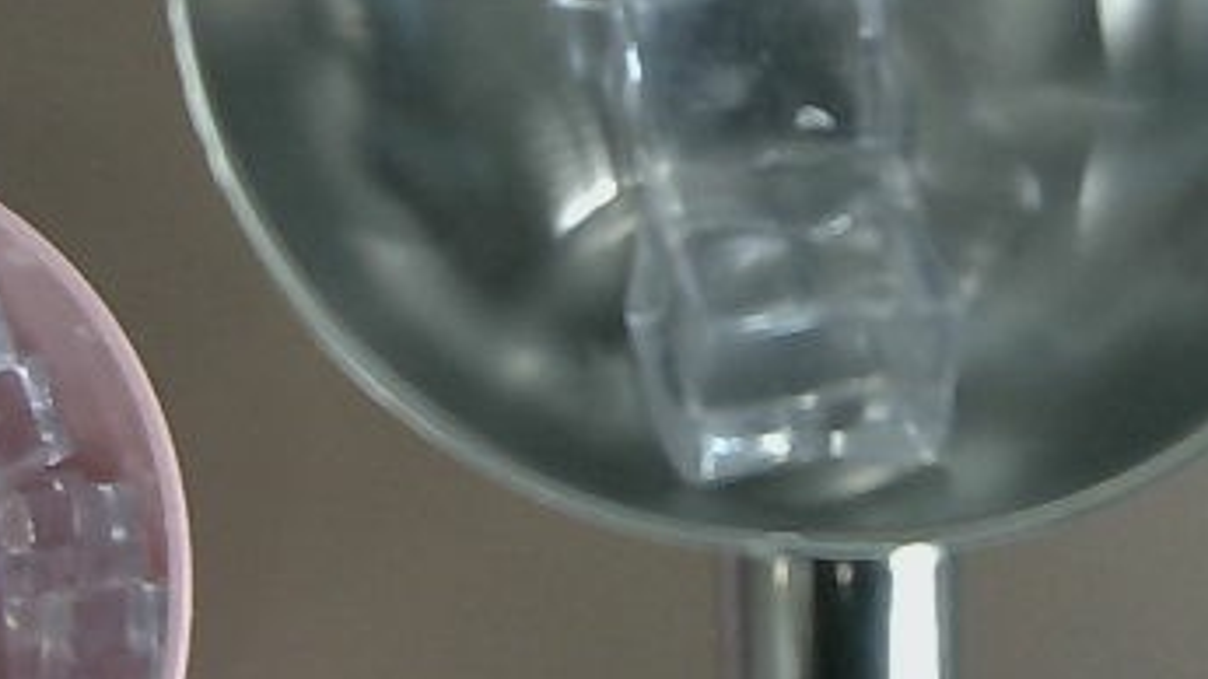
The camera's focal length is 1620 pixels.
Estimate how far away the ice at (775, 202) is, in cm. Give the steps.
Actual size ≈ 2.8 cm
Edge pixels: (641, 212), (920, 193)
Size in the image = sqrt((920 - 641)^2 + (212 - 193)^2) = 280 px
Distance = focal length * actual size / size in the image = 1620 * 2.8 / 280 = 16.2 cm
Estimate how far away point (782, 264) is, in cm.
15.4
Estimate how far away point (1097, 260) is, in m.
0.167
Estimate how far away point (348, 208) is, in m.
0.158
